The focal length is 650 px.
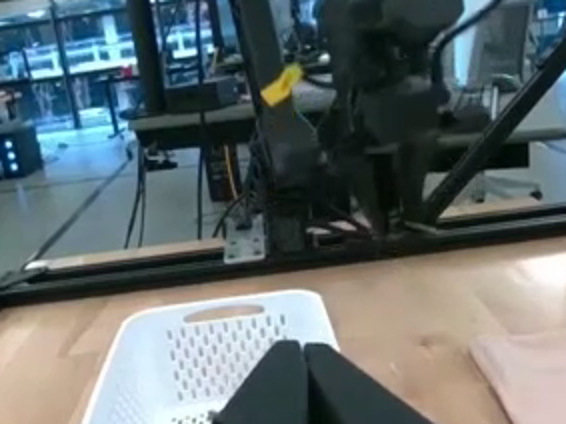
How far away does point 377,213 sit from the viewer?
0.587 metres

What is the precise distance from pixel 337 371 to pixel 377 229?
0.496m

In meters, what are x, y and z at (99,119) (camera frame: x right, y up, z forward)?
(-1.397, 0.698, 4.904)

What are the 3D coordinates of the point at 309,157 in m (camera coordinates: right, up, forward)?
(0.028, 0.059, 0.722)

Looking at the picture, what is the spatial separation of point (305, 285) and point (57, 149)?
4.605 metres

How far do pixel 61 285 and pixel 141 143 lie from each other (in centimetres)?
53.0

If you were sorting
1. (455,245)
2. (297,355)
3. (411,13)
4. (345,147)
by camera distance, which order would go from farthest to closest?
1. (455,245)
2. (345,147)
3. (411,13)
4. (297,355)

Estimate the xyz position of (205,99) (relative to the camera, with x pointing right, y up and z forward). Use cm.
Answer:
(-14.8, 21.0, 122.9)

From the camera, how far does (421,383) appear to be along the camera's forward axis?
50.5 cm

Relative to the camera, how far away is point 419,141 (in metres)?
0.536

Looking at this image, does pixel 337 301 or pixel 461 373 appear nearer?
pixel 461 373

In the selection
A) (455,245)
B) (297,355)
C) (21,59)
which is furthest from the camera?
(21,59)

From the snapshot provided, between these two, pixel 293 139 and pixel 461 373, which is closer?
pixel 461 373

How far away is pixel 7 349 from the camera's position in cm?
65.8

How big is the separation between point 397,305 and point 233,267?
0.215m

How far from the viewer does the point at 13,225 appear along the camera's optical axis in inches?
161.39

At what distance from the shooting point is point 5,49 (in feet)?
15.751

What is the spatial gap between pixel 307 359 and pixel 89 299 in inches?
28.18

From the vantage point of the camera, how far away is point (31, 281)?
806 mm

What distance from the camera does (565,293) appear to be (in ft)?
2.079

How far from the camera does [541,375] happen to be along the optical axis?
19.37 inches

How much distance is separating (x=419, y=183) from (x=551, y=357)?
0.578 ft
